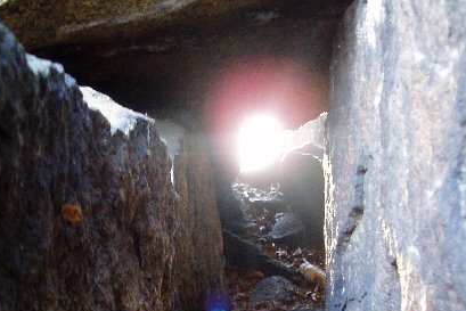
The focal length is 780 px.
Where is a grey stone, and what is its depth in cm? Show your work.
Location: (305, 188)
Edges: (299, 147), (315, 242)
Size in pixels = sqrt((315 - 299)^2 + (242 - 147)^2) = 96 px
Real size: about 41.6 cm
Distance = focal length * real size / size in pixels = 780 * 41.6 / 96 = 338.0 cm
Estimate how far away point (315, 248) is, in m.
3.18
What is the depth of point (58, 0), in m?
1.47
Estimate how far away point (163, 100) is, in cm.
206.7
